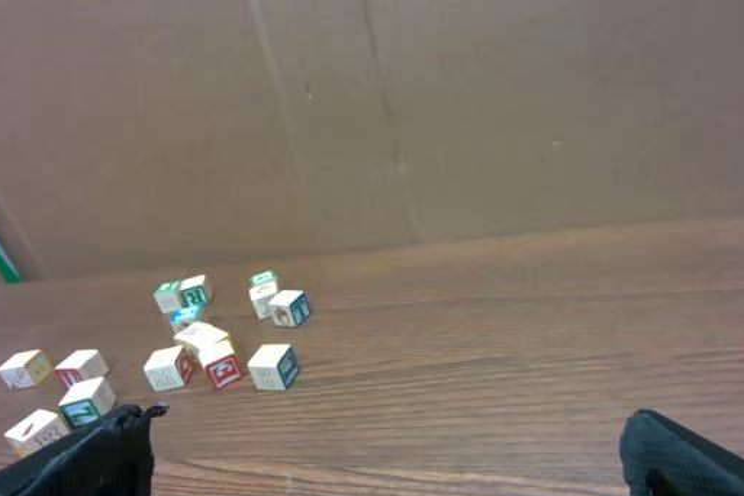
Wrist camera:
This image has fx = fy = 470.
The gripper needs to line up with the lettered cube @ (x=42, y=428); what side-to-side move does that take?
Left: 30.3 centimetres.

The gripper needs to line up with the smooth wooden cube @ (x=167, y=369); what side-to-side move does that take?
Left: 22.3 centimetres.

How far ahead of the fingertips is the smooth wooden cube @ (x=167, y=369), measured along the gripper's pointing direction?
29.2 centimetres.

What's the approach-axis offset to the lettered cube @ (x=42, y=428) from the fingertips?
22.7 centimetres.

